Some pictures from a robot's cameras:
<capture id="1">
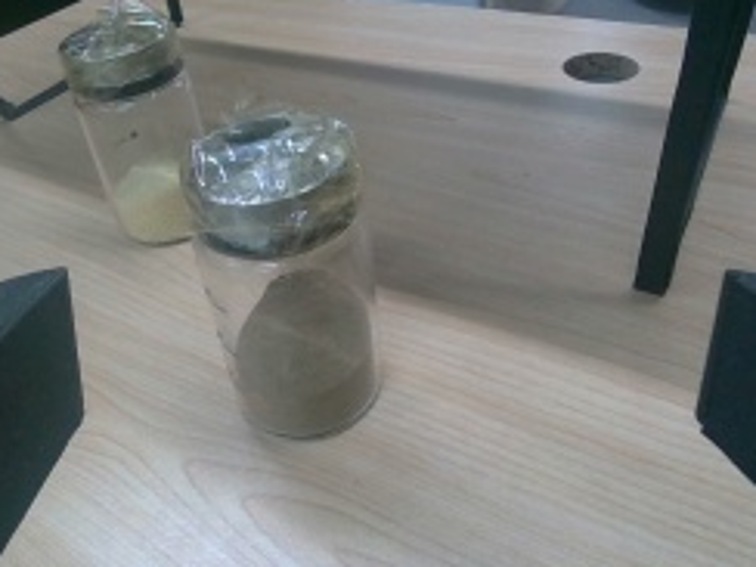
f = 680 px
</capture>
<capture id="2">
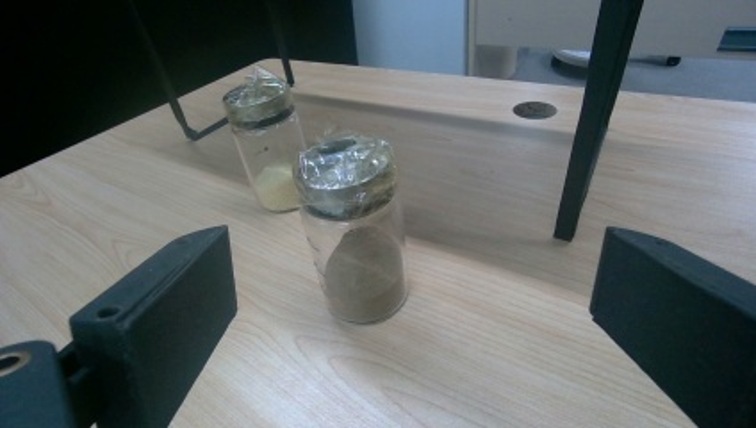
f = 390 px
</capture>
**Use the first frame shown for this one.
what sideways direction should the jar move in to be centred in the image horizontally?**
right

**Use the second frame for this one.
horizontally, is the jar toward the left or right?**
left

